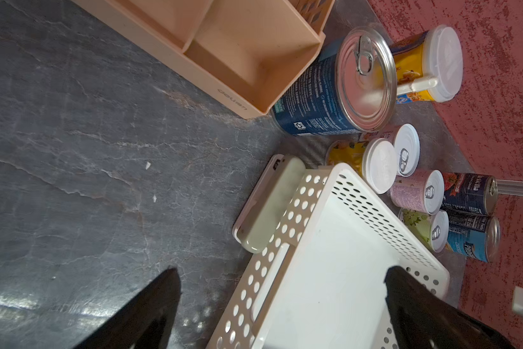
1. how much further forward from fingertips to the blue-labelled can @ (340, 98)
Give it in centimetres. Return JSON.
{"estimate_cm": 10.9}
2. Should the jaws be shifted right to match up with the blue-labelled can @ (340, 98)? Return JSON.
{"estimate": true}
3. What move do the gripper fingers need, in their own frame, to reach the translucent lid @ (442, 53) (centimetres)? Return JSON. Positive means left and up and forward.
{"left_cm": -14.7, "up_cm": 7.8, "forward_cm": 15.3}
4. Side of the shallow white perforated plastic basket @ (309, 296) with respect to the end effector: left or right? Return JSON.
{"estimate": "right"}
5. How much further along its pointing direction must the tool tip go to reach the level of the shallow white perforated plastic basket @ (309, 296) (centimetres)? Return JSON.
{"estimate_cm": 12.3}
